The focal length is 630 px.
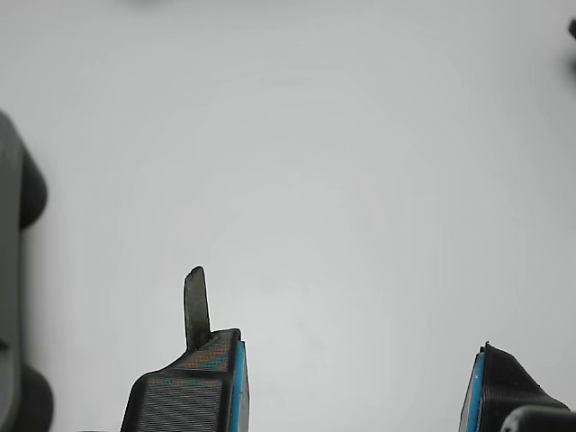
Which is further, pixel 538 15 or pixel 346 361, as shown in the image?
pixel 538 15

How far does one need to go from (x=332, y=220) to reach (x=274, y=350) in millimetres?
72

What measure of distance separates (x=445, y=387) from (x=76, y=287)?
0.605ft

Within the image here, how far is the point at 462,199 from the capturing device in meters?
0.315

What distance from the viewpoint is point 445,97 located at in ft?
1.128

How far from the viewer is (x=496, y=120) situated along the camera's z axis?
1.111 ft

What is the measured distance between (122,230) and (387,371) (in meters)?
0.147

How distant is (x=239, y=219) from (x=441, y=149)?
11.5cm

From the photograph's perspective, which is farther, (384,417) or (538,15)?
(538,15)

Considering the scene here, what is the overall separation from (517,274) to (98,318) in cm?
20.9

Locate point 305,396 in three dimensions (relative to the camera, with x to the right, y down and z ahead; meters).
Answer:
(0.003, 0.074, 0.269)

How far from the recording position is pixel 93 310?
284 mm

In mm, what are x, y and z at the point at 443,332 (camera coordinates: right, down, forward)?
(68, 48, 284)

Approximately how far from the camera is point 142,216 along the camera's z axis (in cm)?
30.6

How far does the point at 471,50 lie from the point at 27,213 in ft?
0.916

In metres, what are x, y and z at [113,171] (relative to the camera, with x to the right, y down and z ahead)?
(-0.098, -0.031, 0.318)

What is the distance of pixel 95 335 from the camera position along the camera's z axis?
27.9cm

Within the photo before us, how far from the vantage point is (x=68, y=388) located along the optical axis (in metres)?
0.266

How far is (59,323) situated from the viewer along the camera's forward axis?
28.0 cm

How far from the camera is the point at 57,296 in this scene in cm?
28.6
